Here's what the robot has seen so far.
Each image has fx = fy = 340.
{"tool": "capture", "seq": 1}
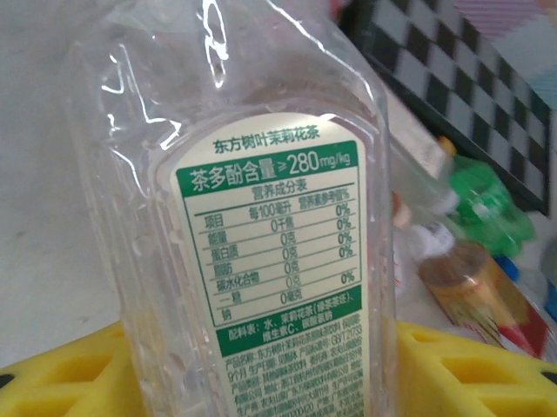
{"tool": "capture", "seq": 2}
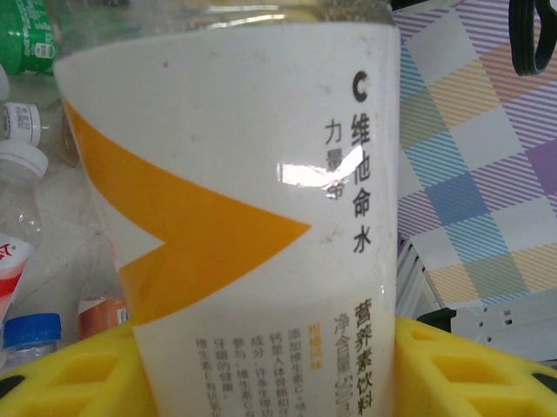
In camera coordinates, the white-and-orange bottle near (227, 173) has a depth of 0.045 meters.
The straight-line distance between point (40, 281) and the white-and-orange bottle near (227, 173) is 0.271 meters.
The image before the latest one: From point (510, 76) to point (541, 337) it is 0.328 meters.
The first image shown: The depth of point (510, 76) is 0.448 meters.
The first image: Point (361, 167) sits 0.065 meters from the camera.
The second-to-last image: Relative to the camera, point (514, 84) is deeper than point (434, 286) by 0.121 meters.
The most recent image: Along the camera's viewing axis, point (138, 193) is 0.049 meters out.
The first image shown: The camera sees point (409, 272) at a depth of 0.349 meters.
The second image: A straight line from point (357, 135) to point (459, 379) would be 0.050 meters long.
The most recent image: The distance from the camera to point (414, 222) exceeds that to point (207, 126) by 0.674 meters.
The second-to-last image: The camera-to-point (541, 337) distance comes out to 0.329 meters.
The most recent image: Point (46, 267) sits 0.256 meters from the camera.
